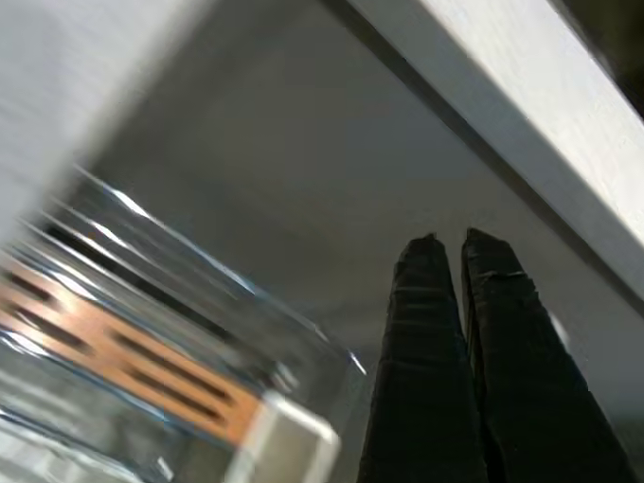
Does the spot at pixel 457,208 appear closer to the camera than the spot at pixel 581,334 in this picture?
Yes.
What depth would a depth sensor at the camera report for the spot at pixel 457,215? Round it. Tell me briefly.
That's 50 cm.
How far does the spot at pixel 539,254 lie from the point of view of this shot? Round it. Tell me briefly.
It's 51 cm away.
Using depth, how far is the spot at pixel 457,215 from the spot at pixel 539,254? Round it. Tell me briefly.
I'd say 8 cm.
